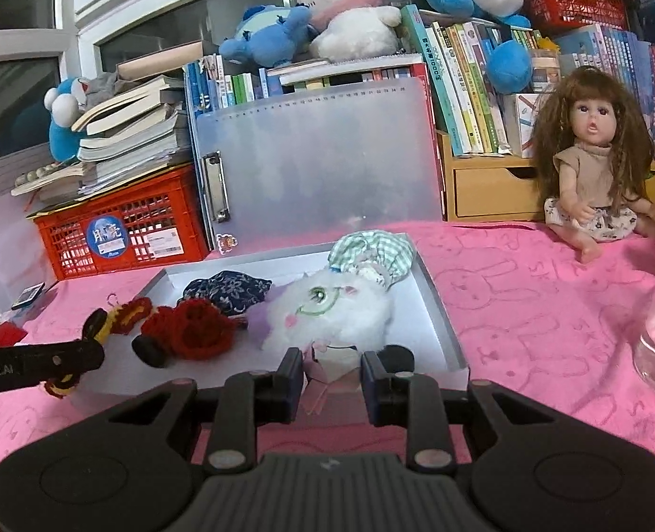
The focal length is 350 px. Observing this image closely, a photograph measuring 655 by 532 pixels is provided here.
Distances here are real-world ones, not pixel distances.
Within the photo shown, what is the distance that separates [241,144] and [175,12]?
495 millimetres

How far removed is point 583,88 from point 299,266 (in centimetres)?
43.0

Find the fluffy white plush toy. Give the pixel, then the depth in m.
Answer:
(330, 312), 0.236 m

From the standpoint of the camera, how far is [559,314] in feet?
0.851

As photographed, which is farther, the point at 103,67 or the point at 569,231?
the point at 103,67

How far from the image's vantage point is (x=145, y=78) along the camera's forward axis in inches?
18.11

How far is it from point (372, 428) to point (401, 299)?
0.485 feet

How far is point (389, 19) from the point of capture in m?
0.442

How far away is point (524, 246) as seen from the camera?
0.377 metres

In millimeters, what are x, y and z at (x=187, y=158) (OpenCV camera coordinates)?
(-212, -164, 490)

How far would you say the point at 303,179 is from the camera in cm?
47.6

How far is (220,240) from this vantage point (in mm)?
489

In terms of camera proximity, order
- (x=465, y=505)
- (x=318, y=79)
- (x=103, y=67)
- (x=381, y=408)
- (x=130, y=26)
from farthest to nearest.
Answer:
(x=103, y=67) → (x=130, y=26) → (x=318, y=79) → (x=381, y=408) → (x=465, y=505)

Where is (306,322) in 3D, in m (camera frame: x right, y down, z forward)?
(-0.014, 0.038, 0.233)

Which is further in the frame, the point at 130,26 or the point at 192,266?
the point at 130,26

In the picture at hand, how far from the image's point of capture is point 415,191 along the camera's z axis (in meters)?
0.466

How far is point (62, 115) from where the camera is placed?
45.2 cm

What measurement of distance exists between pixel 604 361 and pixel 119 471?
289 mm
